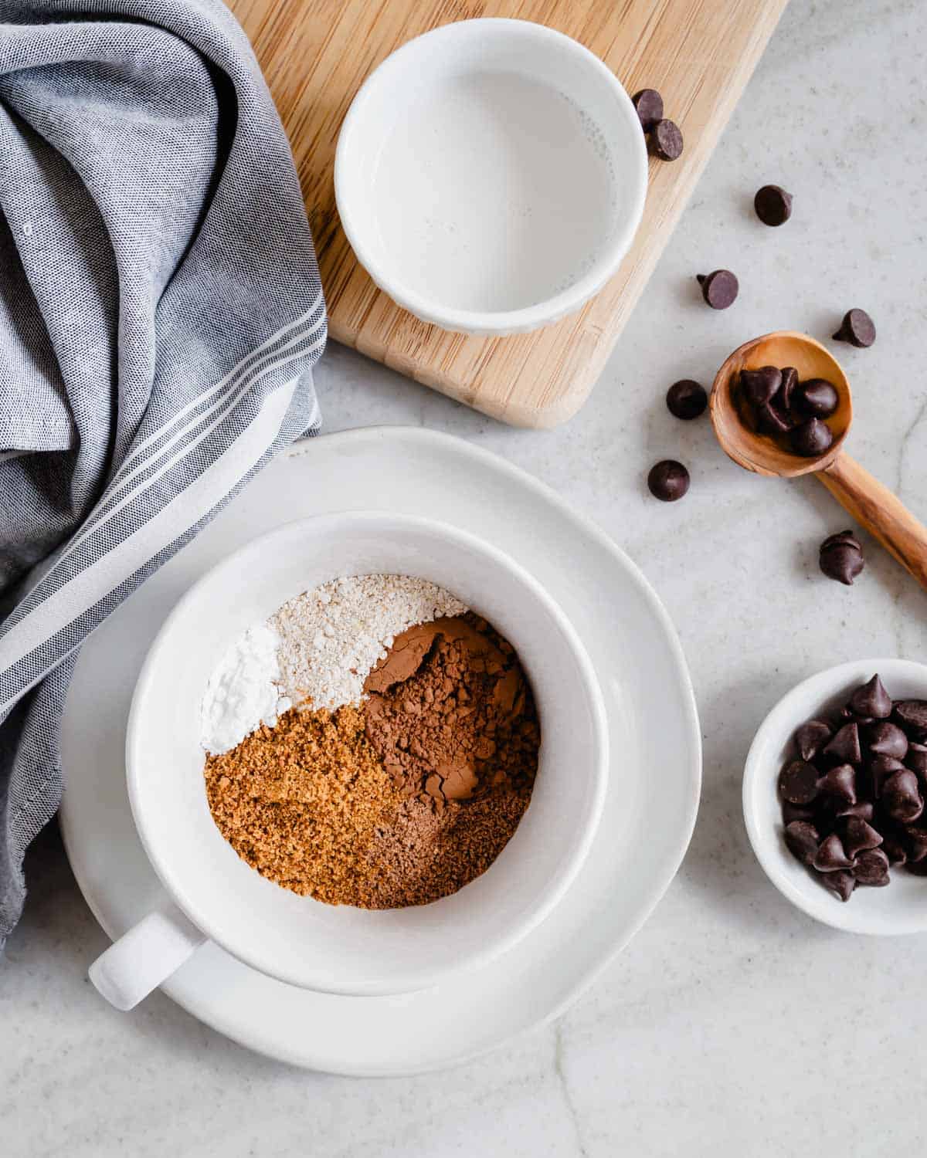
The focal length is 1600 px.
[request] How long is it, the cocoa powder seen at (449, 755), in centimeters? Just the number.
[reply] 6.6
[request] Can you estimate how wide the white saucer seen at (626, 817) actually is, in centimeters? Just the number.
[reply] 14.8
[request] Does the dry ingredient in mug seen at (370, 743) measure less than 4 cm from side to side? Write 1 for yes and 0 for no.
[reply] 0
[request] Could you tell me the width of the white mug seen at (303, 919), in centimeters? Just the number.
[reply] 10.7
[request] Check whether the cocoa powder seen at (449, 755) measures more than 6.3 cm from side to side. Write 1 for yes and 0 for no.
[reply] 0
